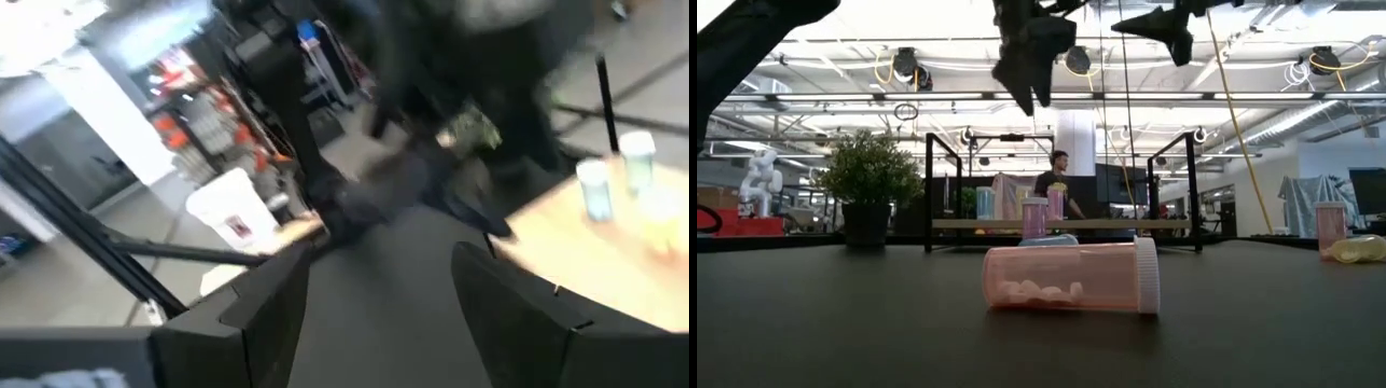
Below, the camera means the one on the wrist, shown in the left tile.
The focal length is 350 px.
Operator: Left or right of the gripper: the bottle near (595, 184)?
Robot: right
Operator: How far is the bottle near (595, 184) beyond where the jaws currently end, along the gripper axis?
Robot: 0.252 metres
